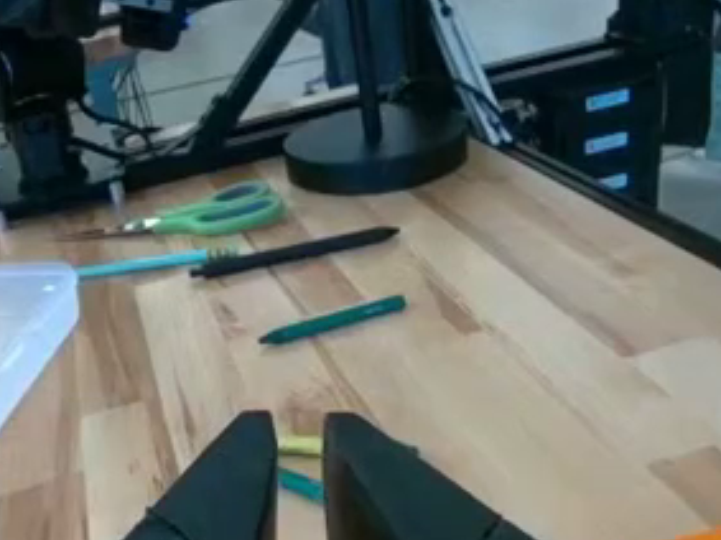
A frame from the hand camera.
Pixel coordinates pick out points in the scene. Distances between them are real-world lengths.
distance from the spot at 1,47 to the spot at 696,192 is roughly 2022 millimeters
distance from the spot at 704,210 to the spot at 14,225 is roughly 1891 millimeters
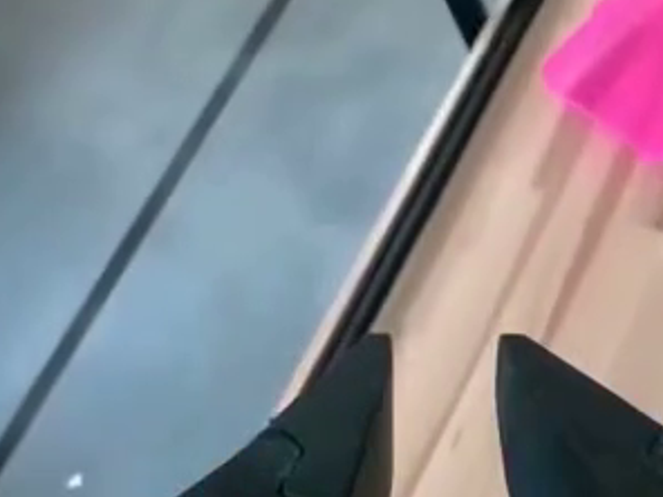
distance from the spot at 144,446 to the spot at 57,68 is roughly 1451 millimeters
distance from the spot at 148,135 to the spot at 101,139 is roughly 195 millimeters
